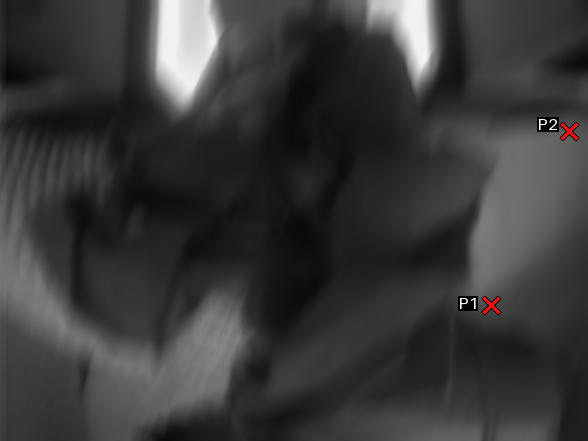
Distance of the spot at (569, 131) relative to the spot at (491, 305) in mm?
55 millimetres
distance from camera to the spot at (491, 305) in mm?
88 millimetres
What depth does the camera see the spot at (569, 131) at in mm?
79 millimetres
